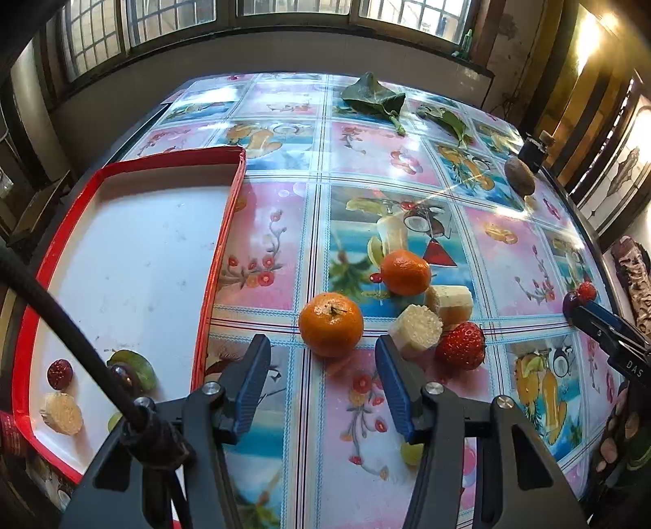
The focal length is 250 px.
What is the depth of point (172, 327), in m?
0.140
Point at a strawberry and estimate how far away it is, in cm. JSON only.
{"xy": [460, 345], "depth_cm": 13.0}
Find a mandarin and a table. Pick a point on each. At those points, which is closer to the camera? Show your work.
Mandarin: pixel (330, 324), depth ≈ 12.6 cm
Table: pixel (407, 162), depth ≈ 25.8 cm
Comparison: 12.6 < 25.8
Closer to the camera: mandarin
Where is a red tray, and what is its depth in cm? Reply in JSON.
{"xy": [219, 243], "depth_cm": 14.4}
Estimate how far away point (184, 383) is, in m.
0.123
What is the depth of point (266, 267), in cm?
17.3
